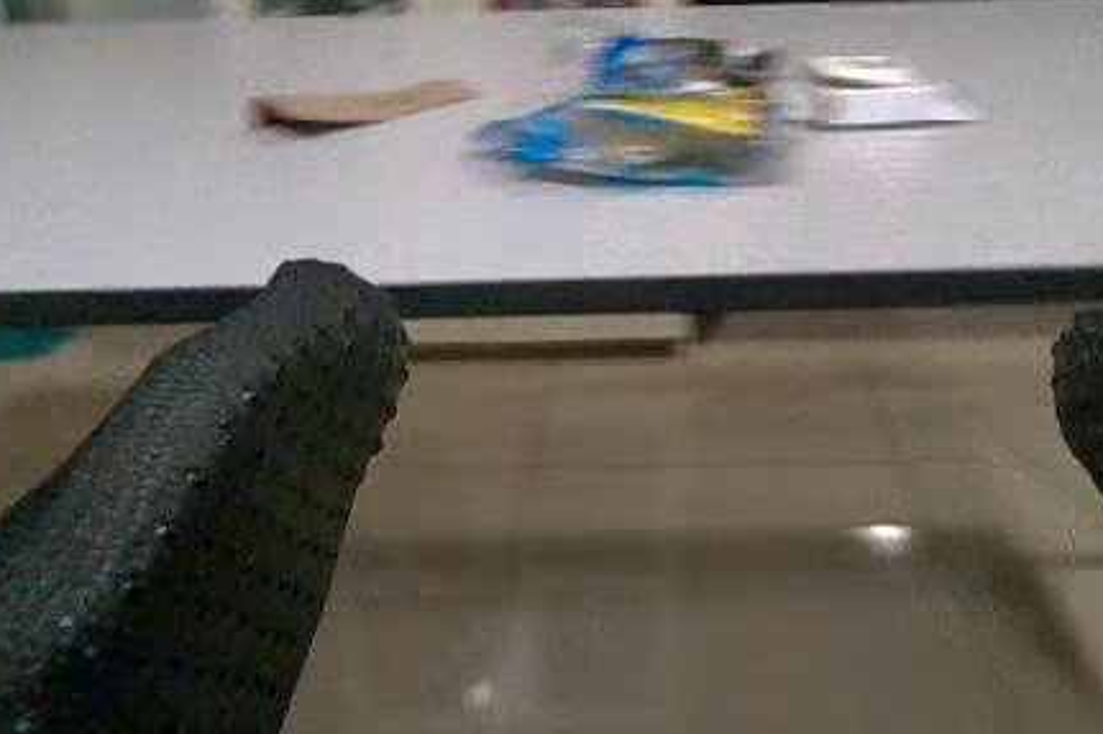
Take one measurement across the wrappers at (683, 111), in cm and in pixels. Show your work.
Physical size ≈ 13.5 cm
Opposite edges: (531, 111), (779, 111)
Size in pixels = 779 - 531 = 248 px
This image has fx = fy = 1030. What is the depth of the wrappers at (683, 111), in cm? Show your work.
Distance from the camera = focal length · physical size / size in pixels = 1030 · 13.5 / 248 = 56.1 cm
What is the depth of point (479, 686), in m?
1.042
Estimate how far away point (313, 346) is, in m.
0.078
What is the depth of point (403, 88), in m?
0.743
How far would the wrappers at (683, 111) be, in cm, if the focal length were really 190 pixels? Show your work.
Distance from the camera = focal length · physical size / size in pixels = 190 · 13.5 / 248 = 10.3 cm
